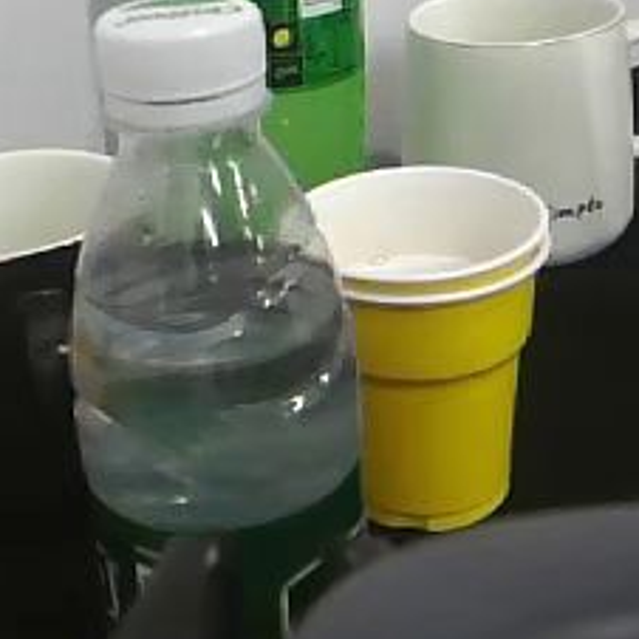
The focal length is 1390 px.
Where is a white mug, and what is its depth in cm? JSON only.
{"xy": [516, 66], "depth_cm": 49.7}
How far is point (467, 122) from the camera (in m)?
0.511
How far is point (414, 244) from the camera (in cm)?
40.8
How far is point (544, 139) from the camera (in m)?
0.503
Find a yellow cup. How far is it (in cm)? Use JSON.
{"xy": [442, 250], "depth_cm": 40.3}
